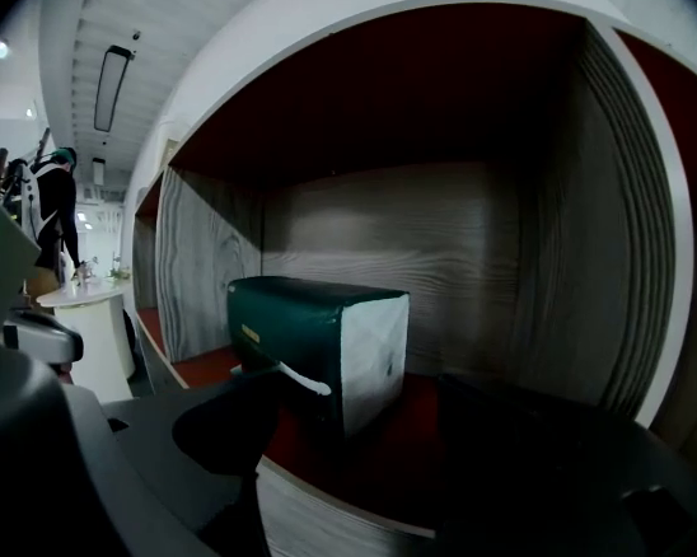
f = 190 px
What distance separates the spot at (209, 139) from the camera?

I'd estimate 117 millimetres.

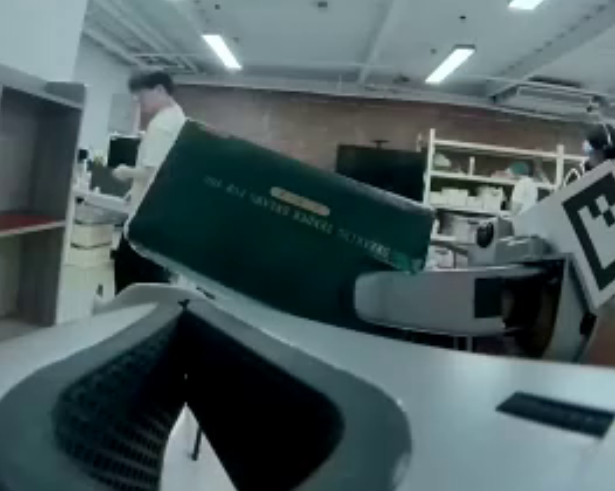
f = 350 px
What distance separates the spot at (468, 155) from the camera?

I'd estimate 4901 millimetres.

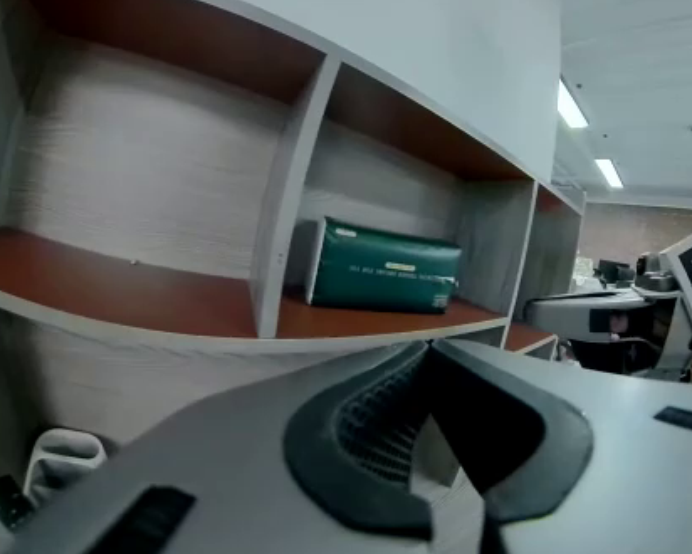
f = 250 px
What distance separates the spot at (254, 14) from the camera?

I'd estimate 114 millimetres.

